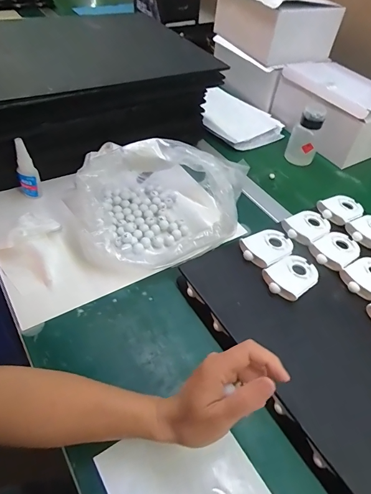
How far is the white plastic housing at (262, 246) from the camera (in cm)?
54.0
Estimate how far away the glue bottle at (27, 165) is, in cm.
57.7
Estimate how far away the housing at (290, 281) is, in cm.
50.3
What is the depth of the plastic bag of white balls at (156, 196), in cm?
55.5
